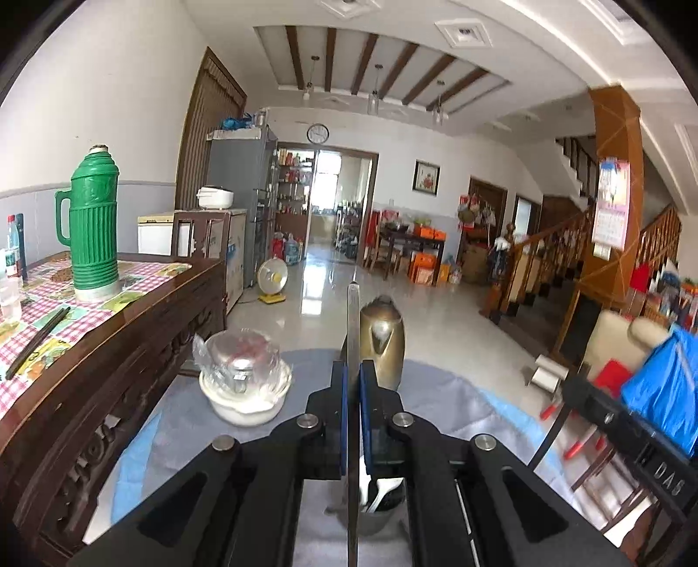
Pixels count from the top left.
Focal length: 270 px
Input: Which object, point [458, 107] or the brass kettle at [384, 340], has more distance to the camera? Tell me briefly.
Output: Point [458, 107], I'd say.
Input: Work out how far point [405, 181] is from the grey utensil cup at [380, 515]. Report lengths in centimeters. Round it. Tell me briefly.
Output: roughly 471cm
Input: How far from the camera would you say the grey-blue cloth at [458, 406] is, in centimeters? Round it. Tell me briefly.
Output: Around 59cm.
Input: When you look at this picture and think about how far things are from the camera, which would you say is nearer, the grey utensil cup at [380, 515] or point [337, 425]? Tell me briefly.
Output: Should be point [337, 425].
